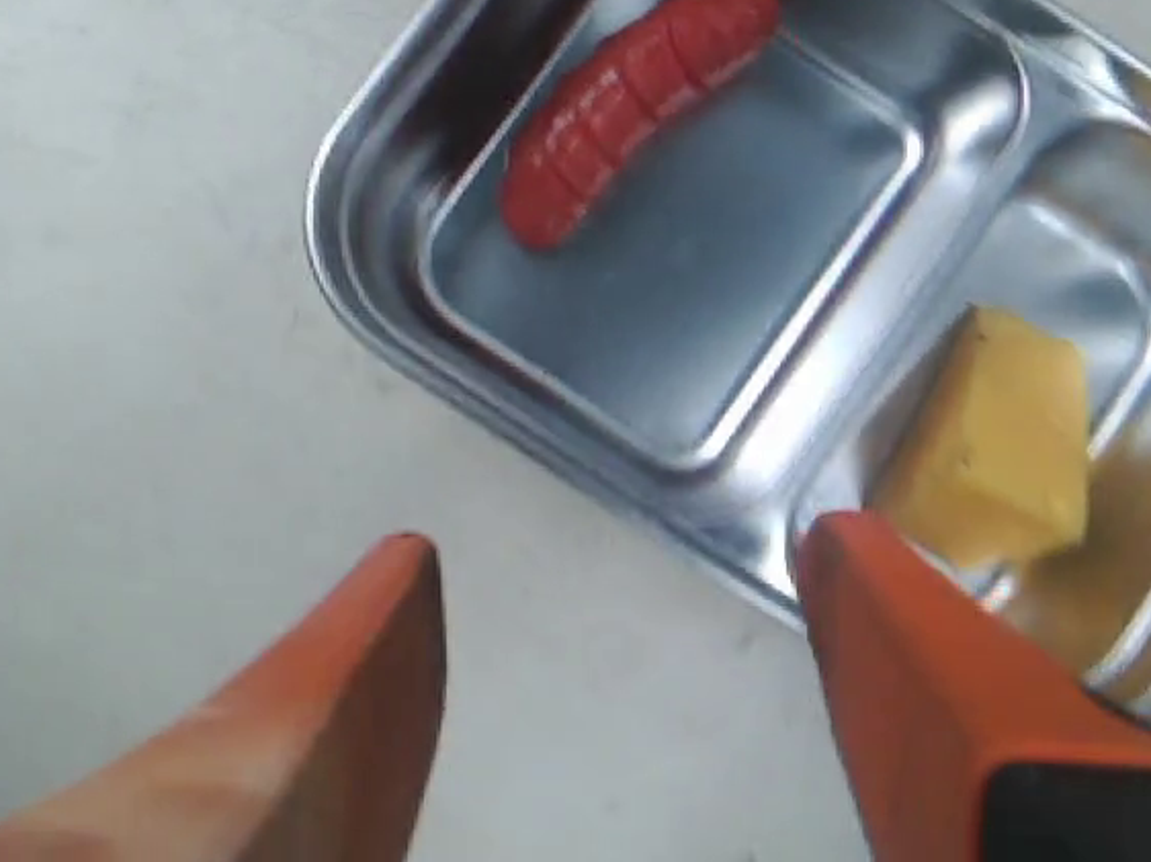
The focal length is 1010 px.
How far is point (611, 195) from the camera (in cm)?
27.8
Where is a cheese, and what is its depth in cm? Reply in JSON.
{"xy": [988, 473], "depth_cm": 23.2}
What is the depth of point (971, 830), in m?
0.074
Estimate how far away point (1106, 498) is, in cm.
26.5
